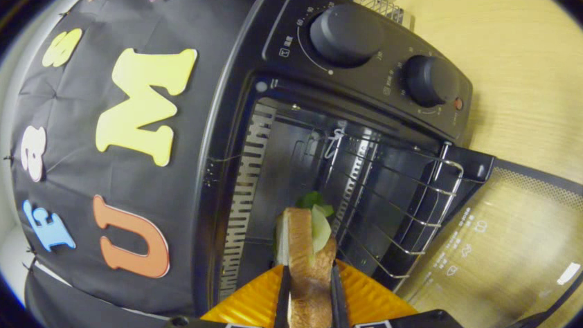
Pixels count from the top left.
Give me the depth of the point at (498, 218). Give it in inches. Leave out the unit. 4.4
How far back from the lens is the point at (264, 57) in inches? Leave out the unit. 3.7
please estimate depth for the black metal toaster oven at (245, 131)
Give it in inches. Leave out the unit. 4.1
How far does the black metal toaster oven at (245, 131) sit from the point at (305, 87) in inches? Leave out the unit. 1.5
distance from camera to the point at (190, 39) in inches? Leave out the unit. 19.0
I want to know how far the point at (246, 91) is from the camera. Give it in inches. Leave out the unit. 3.9
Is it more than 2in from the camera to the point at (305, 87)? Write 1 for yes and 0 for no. 1
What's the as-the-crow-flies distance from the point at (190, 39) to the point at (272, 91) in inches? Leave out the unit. 23.2
